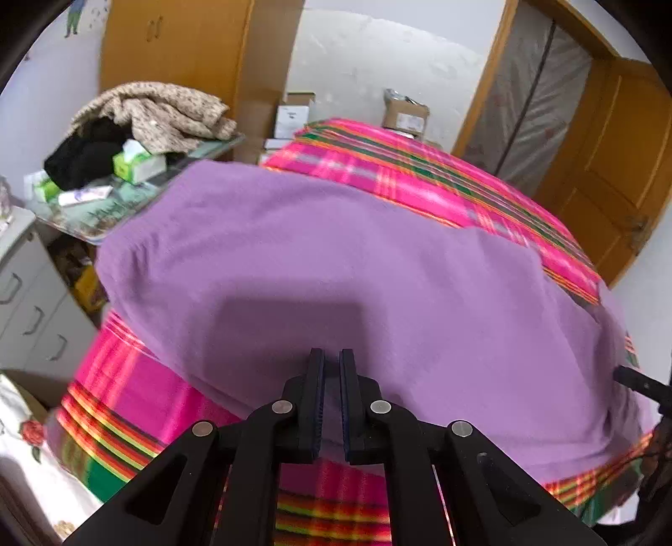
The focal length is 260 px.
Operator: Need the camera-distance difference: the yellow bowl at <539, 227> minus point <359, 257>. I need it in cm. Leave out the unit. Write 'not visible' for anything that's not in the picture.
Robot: not visible
Operator: is the purple garment at <336, 261> further away than 40 centimetres from cam
Answer yes or no. Write 'not visible' for anything that's not in the picture.
Robot: No
Operator: depth of the plaid bedspread at <420, 168>
I need it in cm. Leave out the unit. Write 'not visible' for anything that's not in the picture.
Robot: 39.5
Operator: Next, the distance between point <217, 123> and point <367, 385>. I need it in cm. Leave out the unit.
Robot: 78.1
